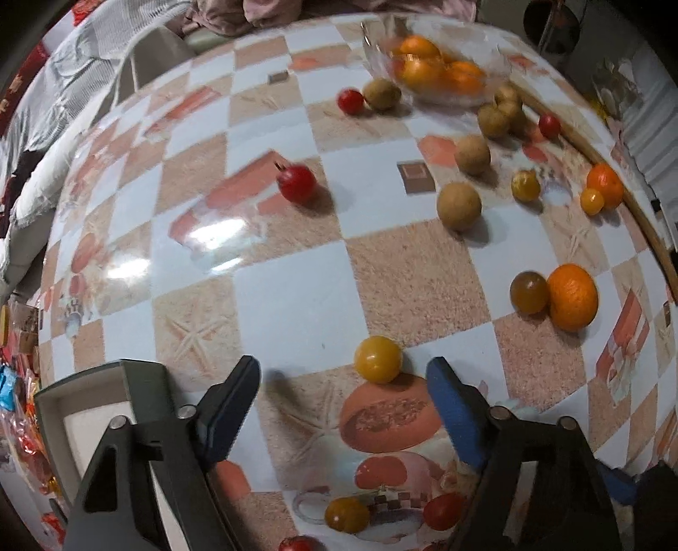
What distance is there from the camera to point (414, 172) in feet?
0.481

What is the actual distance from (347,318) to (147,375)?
12.0 cm

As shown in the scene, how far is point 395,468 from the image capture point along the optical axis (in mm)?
109

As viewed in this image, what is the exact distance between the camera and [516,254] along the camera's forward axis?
0.426 feet

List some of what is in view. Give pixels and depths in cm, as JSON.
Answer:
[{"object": "desk", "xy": [296, 296], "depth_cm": 13.4}, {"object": "yellow tomato", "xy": [377, 359], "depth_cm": 10.7}]

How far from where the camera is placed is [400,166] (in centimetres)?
14.8

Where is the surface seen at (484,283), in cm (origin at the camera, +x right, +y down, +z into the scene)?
(7.7, -0.3, 12.8)

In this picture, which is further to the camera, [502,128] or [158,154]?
[158,154]

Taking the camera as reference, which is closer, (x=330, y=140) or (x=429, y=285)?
(x=429, y=285)

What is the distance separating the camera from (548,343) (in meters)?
0.116

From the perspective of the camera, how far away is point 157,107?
0.667 feet

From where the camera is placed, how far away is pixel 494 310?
0.406 ft

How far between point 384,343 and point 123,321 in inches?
7.07

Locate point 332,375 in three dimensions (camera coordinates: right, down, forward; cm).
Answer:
(-0.5, 4.2, 12.3)

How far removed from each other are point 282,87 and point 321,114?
0.064 meters

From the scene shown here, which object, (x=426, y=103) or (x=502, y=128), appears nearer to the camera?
(x=502, y=128)

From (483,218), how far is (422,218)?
40 mm

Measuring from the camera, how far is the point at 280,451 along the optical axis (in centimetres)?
11.5
